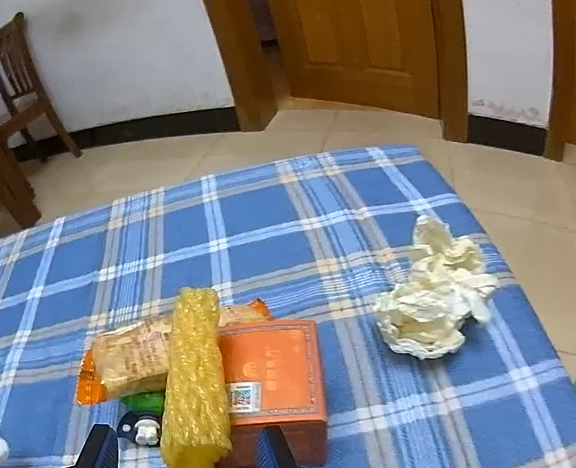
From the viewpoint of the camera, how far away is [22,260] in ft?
1.049

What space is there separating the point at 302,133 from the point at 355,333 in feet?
5.311

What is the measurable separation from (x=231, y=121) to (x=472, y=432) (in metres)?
1.819

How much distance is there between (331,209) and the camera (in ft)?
0.990

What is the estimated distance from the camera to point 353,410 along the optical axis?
0.175 m

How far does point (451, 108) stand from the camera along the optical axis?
151.0 centimetres

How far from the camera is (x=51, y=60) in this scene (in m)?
1.739

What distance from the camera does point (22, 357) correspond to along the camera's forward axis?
8.81 inches

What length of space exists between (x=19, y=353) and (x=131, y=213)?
0.158m

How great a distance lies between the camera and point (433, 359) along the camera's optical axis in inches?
7.52

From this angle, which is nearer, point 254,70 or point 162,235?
point 162,235

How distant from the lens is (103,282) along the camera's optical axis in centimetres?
27.3

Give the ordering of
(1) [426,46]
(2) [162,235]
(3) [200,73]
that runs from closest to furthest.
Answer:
(2) [162,235] → (1) [426,46] → (3) [200,73]

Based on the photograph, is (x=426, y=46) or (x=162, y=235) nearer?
(x=162, y=235)

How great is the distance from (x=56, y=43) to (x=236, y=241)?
2.024 m

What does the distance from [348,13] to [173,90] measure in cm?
89.0

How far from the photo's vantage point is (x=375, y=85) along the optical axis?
1.812m

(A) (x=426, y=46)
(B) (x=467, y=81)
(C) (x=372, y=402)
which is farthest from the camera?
(A) (x=426, y=46)

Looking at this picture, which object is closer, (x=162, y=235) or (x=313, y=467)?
(x=313, y=467)

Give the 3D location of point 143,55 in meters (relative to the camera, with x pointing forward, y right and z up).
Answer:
(1.689, -0.605, 0.863)

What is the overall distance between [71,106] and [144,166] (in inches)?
26.20

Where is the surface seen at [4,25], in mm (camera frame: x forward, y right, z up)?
(1592, -1360, 1242)

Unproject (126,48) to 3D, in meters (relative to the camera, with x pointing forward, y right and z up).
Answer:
(1.669, -0.681, 0.911)
